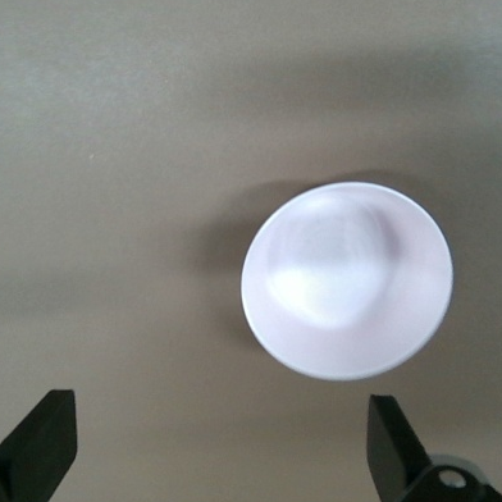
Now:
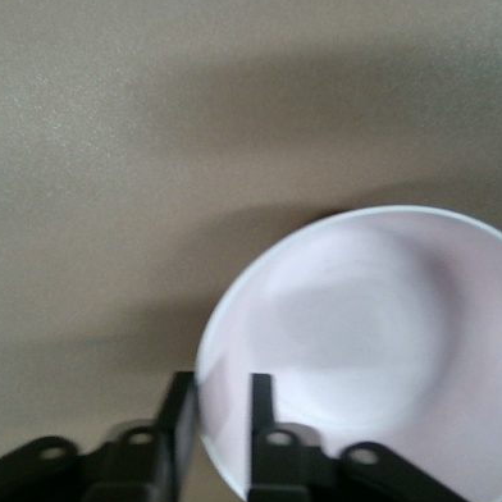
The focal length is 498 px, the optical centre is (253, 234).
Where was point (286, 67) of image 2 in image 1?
[296, 98]
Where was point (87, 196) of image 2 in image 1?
[178, 170]
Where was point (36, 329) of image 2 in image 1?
[142, 249]
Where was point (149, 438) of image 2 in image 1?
on the gripper
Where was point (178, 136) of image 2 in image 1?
[233, 136]
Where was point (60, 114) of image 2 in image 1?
[165, 122]
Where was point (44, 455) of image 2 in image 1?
on the gripper
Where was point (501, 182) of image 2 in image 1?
[420, 168]
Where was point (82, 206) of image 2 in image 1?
[174, 176]
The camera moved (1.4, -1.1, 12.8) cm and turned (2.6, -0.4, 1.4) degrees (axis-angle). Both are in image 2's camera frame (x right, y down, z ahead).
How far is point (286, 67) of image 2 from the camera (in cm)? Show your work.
Same point in image 1: (296, 98)
Lens distortion: small
Without the rotation = (296, 98) rotated by (-2.6, 0.4, -1.4) degrees = (296, 121)
Shift in y = 121 - 67 = 54 px
Pixels from centre = 121 - 234 = -113 px
Depth = (focal length · move down - pixels from centre · move ahead) / shift = (498 · (-1.1) - (-113) · 12.8) / 54 = (-547.8 - (-1446.4)) / 54 = 898.6 / 54 = 16.6 cm
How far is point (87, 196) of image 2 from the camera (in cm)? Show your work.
Same point in image 1: (178, 170)
Lens distortion: small
Without the rotation = (178, 170) rotated by (-2.6, 0.4, -1.4) degrees = (181, 195)
Shift in x = 181 - 87 = 94 px
Pixels from centre = 181 - 253 = -72 px
Depth = (focal length · move right - pixels from centre · move ahead) / shift = (498 · 1.4 - (-72) · 12.8) / 94 = (697.2 - (-921.6)) / 94 = 1618.8 / 94 = 17.2 cm
